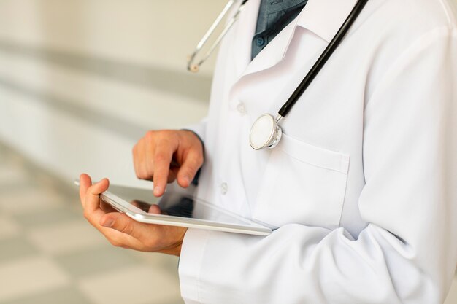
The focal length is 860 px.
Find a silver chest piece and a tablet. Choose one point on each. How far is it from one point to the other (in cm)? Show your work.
Silver chest piece: at (265, 133), depth ≈ 95.5 cm
Tablet: at (177, 210), depth ≈ 100.3 cm
Difference across the image ≈ 13.5 cm
Depth difference = 100.3 − 95.5 = 4.8 cm
Straight-line distance = √(difference across the image² + depth difference²) = √(13.5² + 4.8²) = 14.3 cm
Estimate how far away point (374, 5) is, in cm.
91.1
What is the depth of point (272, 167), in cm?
98.8
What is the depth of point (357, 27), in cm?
92.0
